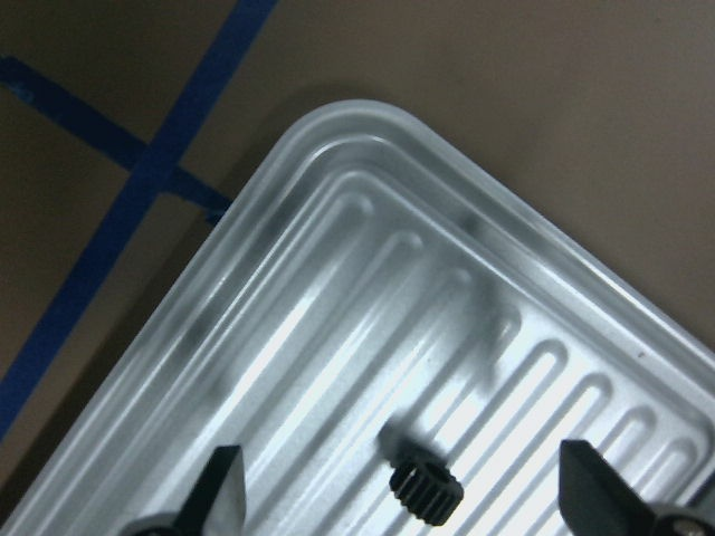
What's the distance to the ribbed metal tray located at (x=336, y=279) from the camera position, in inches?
I'd estimate 6.5 inches.

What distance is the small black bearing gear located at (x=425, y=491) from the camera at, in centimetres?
Depth: 15.9 centimetres.

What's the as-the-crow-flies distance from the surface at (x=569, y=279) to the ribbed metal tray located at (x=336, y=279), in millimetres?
I'd say 76 millimetres.

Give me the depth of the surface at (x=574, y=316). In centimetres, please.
The depth is 17.2 centimetres.

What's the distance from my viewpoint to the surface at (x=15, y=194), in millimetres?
The surface at (x=15, y=194) sits about 157 millimetres away.

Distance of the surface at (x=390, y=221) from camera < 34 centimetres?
yes

